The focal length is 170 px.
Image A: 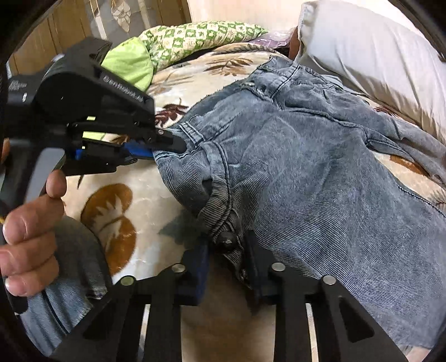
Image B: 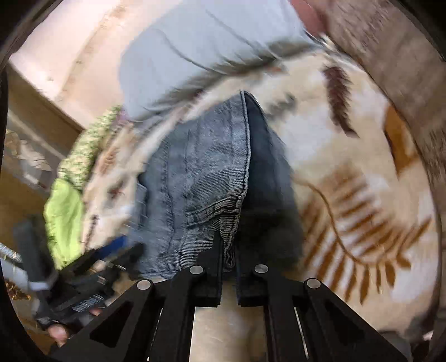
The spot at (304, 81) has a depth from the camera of 11 inches.
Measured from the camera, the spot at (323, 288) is 2 inches away.
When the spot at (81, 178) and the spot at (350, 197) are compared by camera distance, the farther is the spot at (81, 178).
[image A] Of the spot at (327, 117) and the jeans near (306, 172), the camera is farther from the spot at (327, 117).
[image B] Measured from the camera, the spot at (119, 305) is 2 inches away.
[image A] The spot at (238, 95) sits 8 inches from the camera.
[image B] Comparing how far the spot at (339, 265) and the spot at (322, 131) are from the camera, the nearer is the spot at (339, 265).
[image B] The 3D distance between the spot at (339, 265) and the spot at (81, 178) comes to 37 inches.
